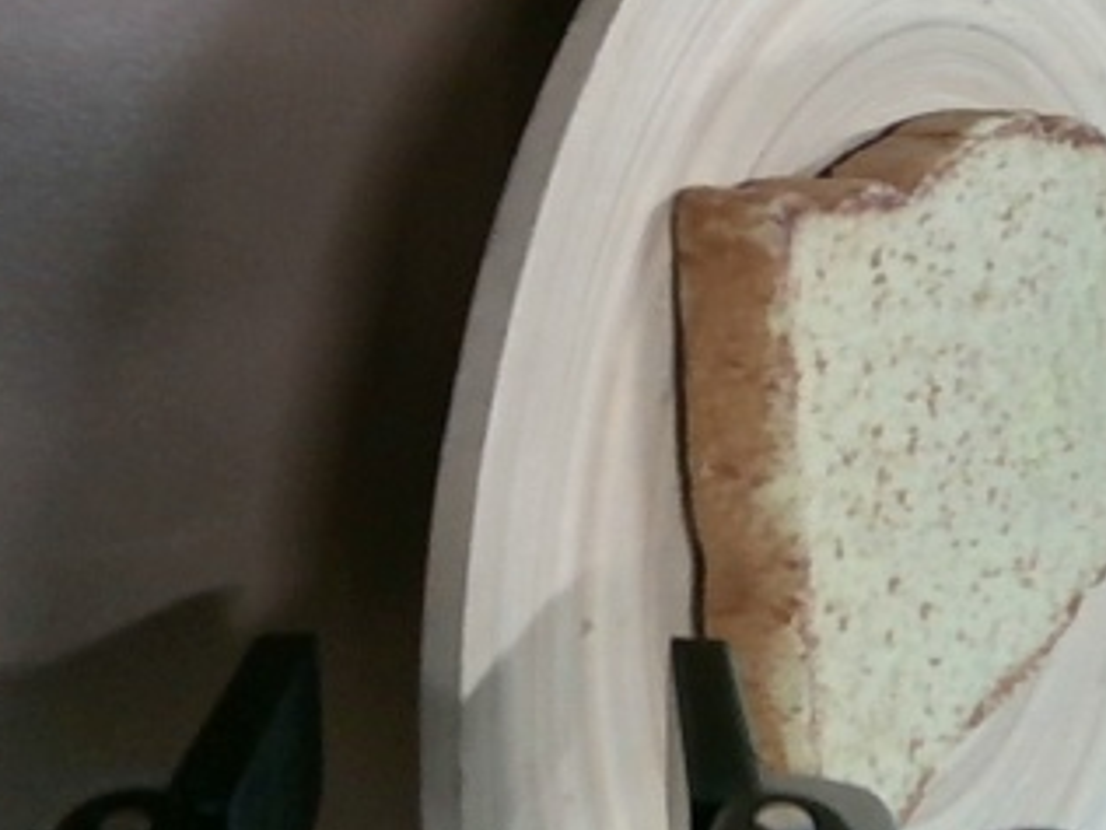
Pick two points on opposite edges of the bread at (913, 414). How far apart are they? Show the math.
Physical span ≈ 11.8 cm
Edge pixels: (901, 122), (929, 787)
Span in the image = √((929 - 901)² + (787 - 122)²) = 666 px
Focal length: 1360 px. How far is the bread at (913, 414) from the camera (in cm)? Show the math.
Depth = focal length · physical span / span in the image = 1360 · 11.8 / 666 = 24.1 cm
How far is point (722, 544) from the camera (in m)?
0.21
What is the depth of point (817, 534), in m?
0.21
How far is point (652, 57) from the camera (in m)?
0.18
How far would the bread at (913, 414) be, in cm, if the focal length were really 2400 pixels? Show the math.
Depth = focal length · physical span / span in the image = 2400 · 11.8 / 666 = 42.5 cm
